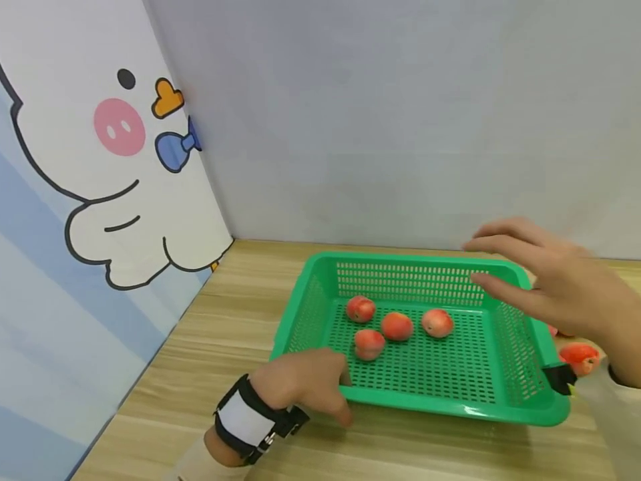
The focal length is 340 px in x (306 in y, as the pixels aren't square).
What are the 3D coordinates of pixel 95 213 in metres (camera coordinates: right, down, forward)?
(-0.304, -0.040, 0.477)

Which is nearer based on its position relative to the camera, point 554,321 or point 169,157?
point 554,321

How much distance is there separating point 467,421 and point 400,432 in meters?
0.091

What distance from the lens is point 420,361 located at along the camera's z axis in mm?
517

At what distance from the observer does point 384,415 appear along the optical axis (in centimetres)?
46.2

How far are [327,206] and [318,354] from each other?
406 millimetres

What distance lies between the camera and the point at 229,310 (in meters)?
0.642

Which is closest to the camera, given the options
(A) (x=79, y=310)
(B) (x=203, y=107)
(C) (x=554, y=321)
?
(C) (x=554, y=321)

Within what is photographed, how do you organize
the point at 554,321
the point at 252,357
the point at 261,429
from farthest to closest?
the point at 252,357 > the point at 261,429 > the point at 554,321

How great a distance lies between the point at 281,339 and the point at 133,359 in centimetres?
26.3

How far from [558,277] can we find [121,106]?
1.940 ft

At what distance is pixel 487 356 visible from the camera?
1.671ft

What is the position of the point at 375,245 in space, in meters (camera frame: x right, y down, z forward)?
(0.126, 0.013, 0.766)

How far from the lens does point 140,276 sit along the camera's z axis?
1.819 ft

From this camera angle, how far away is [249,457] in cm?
36.4

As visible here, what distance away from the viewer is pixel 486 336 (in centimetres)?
53.5

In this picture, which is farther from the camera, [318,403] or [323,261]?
[323,261]

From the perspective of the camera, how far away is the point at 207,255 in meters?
0.719

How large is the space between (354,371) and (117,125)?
0.529 metres

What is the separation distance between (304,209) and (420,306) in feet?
1.097

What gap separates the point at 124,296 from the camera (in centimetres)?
53.6

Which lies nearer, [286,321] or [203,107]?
[286,321]

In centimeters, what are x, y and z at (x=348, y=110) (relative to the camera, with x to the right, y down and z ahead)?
(4.9, -24.9, 58.6)
